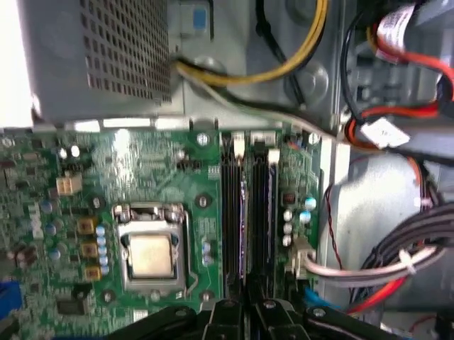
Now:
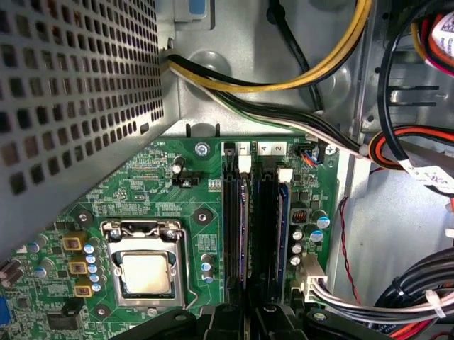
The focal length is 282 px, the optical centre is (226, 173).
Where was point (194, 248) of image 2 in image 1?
[195, 232]
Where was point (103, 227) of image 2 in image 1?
[114, 211]
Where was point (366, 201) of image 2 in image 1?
[350, 190]
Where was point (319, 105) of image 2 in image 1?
[301, 99]
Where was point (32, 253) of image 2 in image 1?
[49, 237]
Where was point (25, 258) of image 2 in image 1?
[42, 243]
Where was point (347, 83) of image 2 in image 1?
[326, 83]
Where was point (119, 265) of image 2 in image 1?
[127, 247]
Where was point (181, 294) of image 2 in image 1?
[183, 277]
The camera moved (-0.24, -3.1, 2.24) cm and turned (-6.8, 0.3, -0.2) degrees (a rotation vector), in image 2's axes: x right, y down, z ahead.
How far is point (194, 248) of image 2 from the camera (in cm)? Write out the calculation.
Same point in image 1: (195, 232)
Lens distortion: small
Corrected for the turn = (195, 232) rotated by (6.8, -0.3, 0.2) degrees = (194, 198)
Shift in y = 198 - 248 = -50 px
Pixels from centre = 198 - 173 = 25 px
Depth = (focal length · move down - pixels from centre · move ahead) / shift = (282 · (-3.1) - 25 · 2.24) / (-50) = (-874.2 - 56) / (-50) = -930.2 / (-50) = 18.6 cm
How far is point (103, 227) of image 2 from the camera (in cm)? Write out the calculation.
Same point in image 1: (114, 211)
Lens distortion: small
Corrected for the turn = (114, 211) rotated by (6.8, -0.3, 0.2) degrees = (113, 177)
Shift in y = 177 - 227 = -50 px
Pixels from centre = 177 - 173 = 4 px
Depth = (focal length · move down - pixels from centre · move ahead) / shift = (282 · (-3.1) - 4 · 2.24) / (-50) = (-874.2 - 8.96) / (-50) = -883.16 / (-50) = 17.7 cm
